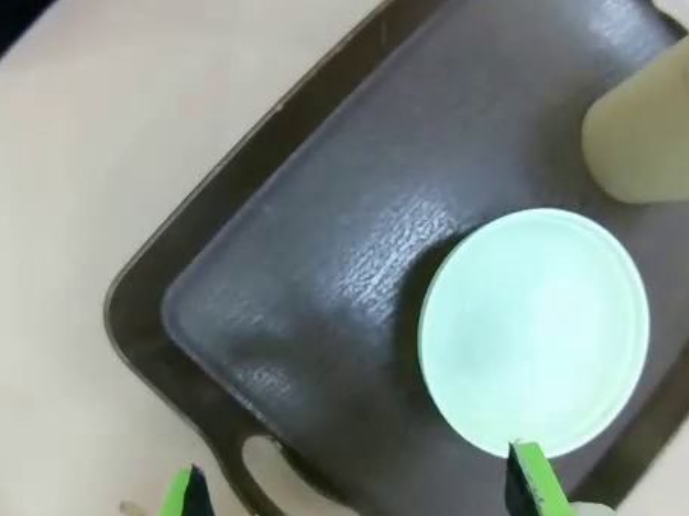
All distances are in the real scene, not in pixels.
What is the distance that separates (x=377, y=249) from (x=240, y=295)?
0.242 ft

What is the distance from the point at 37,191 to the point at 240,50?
0.129 m

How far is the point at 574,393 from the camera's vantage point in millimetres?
260

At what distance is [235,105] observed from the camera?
0.272 metres

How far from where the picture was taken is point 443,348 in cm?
25.4

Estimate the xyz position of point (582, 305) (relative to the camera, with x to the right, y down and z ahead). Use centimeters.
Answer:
(12.1, 2.3, 26.1)

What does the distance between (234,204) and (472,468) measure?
7.78 inches

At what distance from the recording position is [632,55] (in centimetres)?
30.5

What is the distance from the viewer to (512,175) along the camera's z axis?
29.3 centimetres

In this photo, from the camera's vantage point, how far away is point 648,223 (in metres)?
0.301

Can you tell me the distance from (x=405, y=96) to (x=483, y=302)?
11.8cm

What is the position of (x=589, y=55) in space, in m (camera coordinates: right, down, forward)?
(0.151, -0.125, 0.301)

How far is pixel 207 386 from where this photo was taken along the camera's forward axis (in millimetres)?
267

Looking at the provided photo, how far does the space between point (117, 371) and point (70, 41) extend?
6.98 inches

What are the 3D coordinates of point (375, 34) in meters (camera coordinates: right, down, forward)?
(0.018, -0.122, 0.283)

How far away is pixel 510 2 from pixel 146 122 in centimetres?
22.2

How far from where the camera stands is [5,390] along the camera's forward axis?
0.245m

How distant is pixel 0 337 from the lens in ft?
0.806
